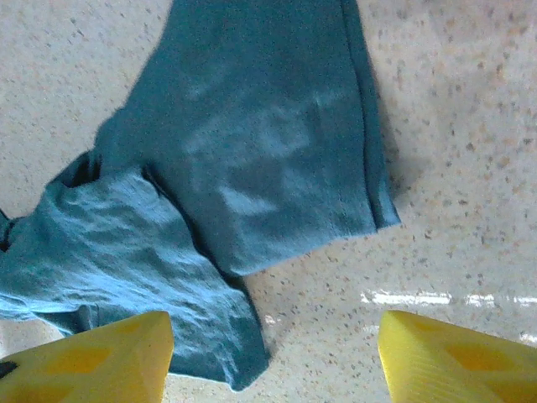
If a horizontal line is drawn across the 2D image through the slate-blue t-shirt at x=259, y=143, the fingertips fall below it.
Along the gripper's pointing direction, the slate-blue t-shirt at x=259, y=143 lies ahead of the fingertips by 9.7 cm.
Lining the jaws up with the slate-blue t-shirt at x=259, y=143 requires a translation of 0.7 cm to the left and 2.6 cm up.
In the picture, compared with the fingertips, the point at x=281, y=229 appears higher.
